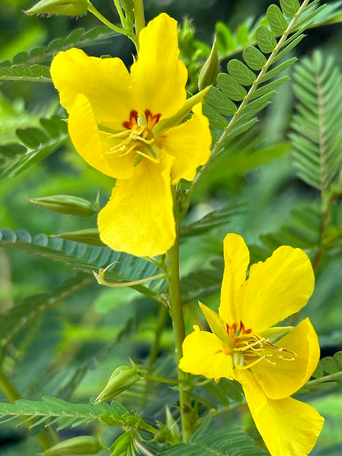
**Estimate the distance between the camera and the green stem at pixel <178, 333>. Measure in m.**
0.167 metres

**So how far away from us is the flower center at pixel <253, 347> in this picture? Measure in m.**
0.172 metres

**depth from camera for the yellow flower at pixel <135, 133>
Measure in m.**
0.163 metres

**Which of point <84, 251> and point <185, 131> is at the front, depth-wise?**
point <185, 131>

